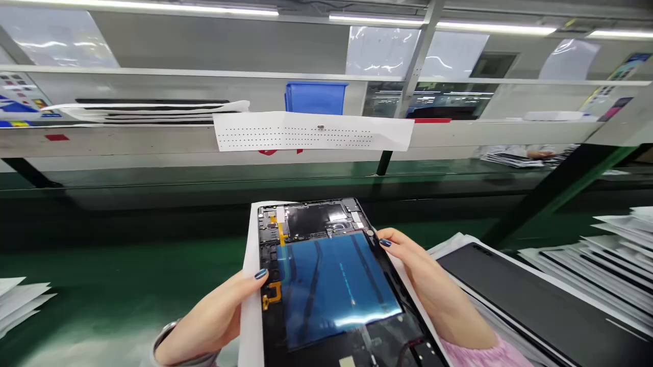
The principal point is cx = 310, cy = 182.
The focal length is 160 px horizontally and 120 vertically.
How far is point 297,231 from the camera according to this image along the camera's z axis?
212mm

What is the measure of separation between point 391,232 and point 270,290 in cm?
18.7

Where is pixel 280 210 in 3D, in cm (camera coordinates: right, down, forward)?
(-4.4, 5.4, 23.1)

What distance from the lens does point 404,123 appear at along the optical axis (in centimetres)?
24.9

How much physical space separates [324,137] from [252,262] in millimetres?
239

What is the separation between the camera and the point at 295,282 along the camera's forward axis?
173 millimetres

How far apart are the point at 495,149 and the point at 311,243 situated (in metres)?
2.516

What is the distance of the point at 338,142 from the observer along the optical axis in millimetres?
252

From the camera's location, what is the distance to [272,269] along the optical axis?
0.584 feet

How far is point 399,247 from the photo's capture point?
7.63 inches

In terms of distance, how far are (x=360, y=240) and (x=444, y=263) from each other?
12.46 inches

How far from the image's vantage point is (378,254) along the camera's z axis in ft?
0.680

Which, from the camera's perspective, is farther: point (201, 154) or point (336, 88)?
point (336, 88)

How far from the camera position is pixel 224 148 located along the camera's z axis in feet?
0.716

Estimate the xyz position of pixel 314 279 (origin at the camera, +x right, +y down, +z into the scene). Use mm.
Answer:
(4, 144, 177)

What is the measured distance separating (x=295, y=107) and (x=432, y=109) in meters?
0.614

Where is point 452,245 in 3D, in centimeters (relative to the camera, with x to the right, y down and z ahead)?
(37.3, 22.0, 41.8)

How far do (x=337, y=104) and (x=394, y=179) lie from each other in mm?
891

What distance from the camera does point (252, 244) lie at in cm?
19.3
